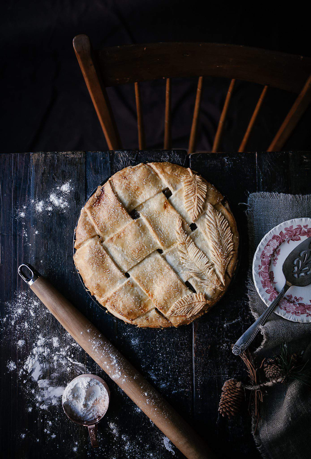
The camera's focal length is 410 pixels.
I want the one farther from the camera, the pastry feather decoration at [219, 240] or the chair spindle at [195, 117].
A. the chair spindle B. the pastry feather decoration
A

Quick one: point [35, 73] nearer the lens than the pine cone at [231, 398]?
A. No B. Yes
A

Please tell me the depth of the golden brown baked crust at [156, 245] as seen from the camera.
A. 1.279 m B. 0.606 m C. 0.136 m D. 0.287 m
B

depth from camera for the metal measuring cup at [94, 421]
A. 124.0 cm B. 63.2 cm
B

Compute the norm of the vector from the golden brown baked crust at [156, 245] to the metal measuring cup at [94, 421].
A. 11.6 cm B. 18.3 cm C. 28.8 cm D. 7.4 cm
C

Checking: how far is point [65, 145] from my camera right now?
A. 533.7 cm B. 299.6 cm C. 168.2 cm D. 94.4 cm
D

